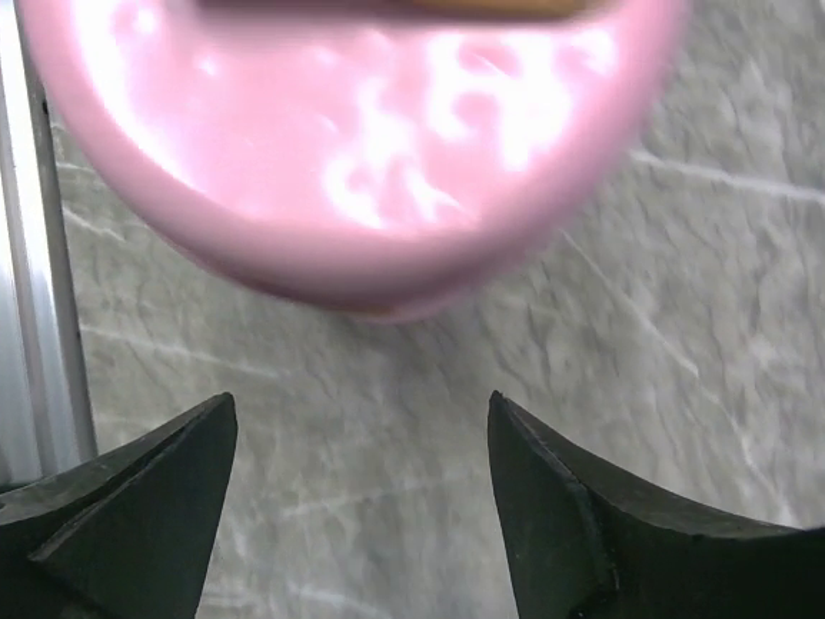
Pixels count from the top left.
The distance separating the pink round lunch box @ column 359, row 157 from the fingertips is 8.1 centimetres.
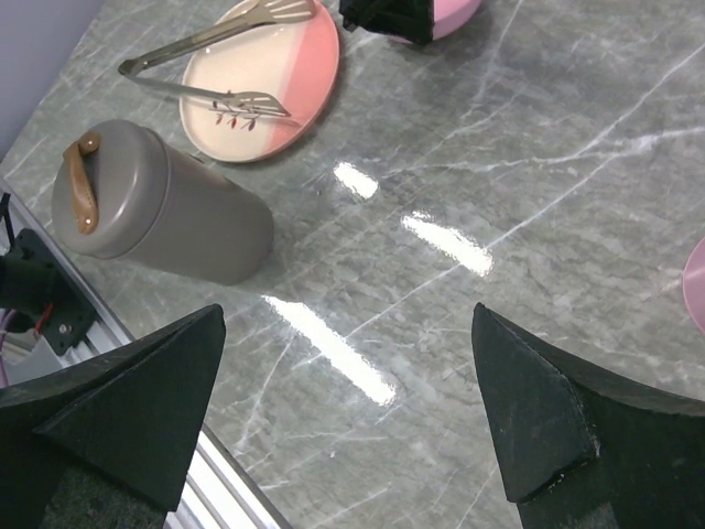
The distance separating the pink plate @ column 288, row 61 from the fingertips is 41.3 centimetres.
